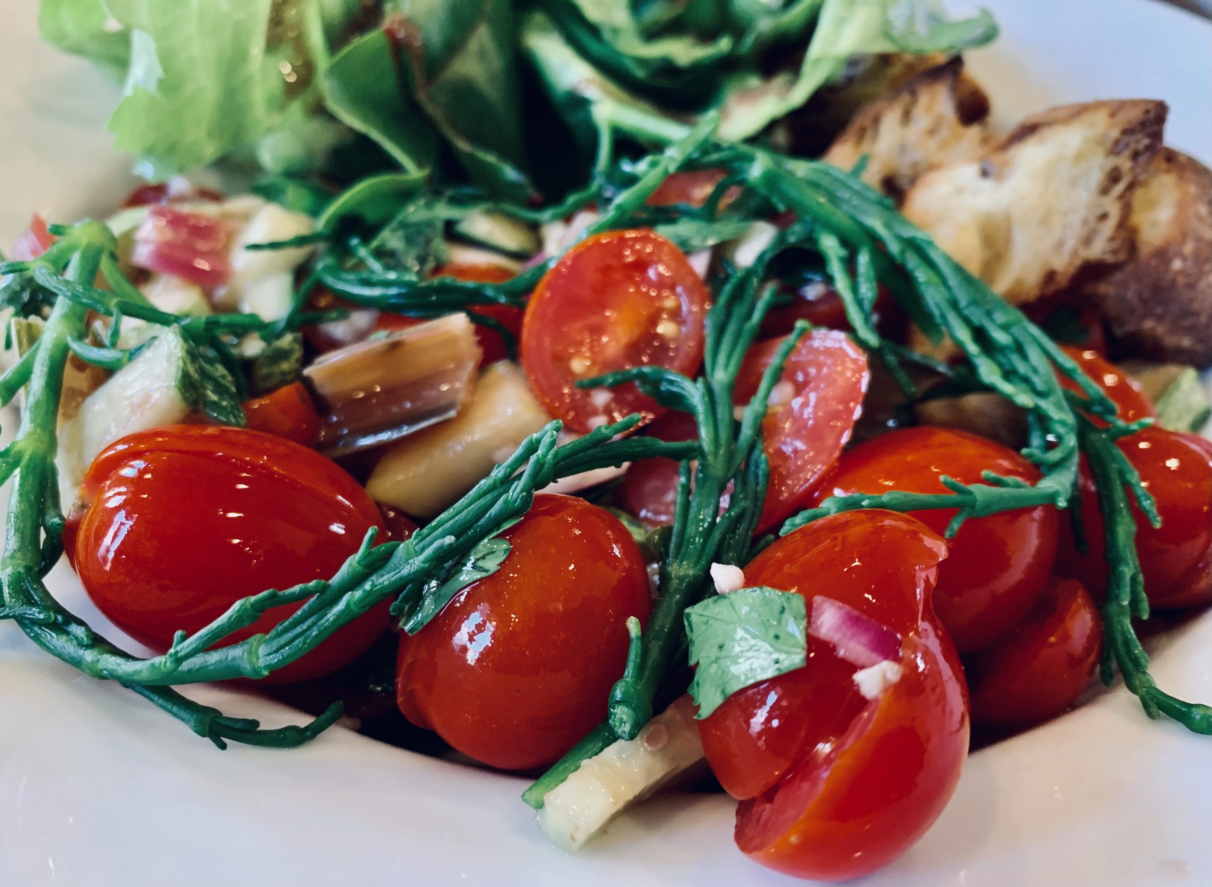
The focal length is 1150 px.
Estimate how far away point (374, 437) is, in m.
0.13
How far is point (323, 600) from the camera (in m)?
0.10
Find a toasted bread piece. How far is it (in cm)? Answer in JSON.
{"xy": [1044, 197], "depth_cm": 14.9}
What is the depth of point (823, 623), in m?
0.09
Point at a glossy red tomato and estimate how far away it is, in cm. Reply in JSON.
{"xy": [217, 535], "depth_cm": 10.6}
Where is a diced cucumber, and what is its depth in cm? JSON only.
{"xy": [132, 403], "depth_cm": 12.1}
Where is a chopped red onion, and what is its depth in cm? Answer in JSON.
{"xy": [183, 246], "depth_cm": 15.8}
